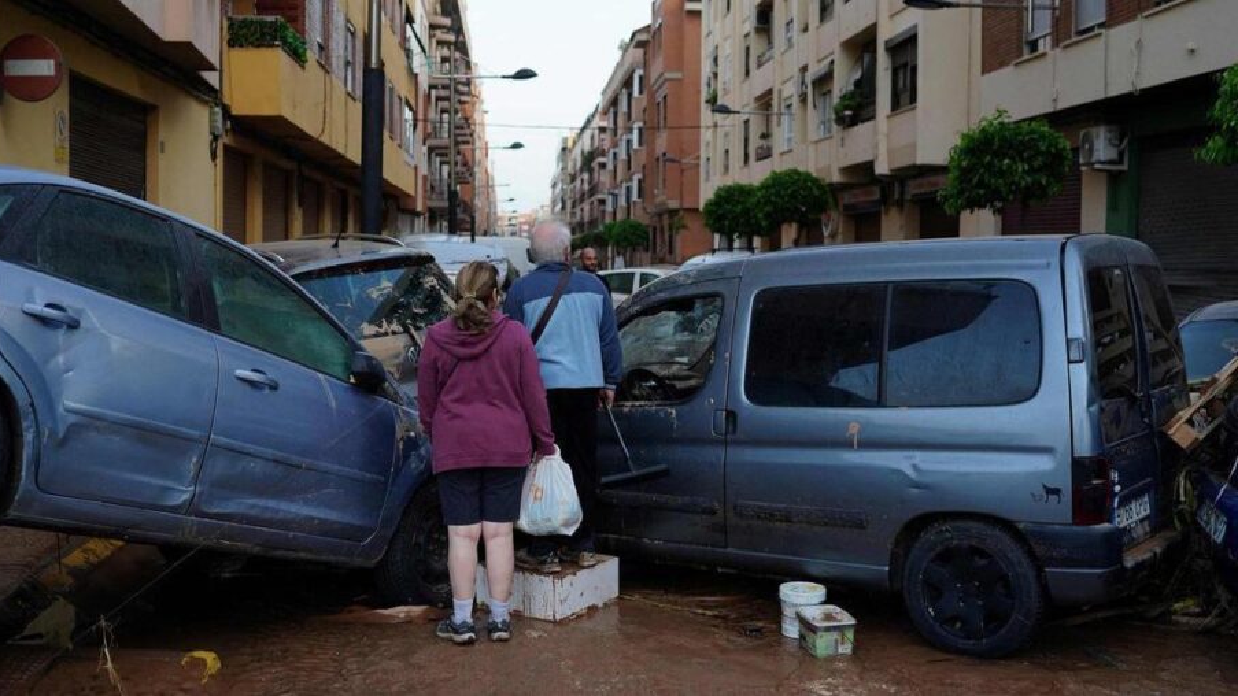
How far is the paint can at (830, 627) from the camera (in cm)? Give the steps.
Endpoints: (798, 624), (857, 624)
Physical size ≈ 25.3 cm
Size in the image = 857 − 798 = 59 px
Focal length ≈ 1180 px
Depth = focal length × physical size / size in the image = 1180 × 25.3 / 59 = 506.0 cm
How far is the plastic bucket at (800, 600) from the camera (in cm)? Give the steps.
Endpoints: (796, 580), (796, 640)
Physical size ≈ 26.6 cm
Size in the image = 640 − 580 = 60 px
Depth = focal length × physical size / size in the image = 1180 × 26.6 / 60 = 523.1 cm
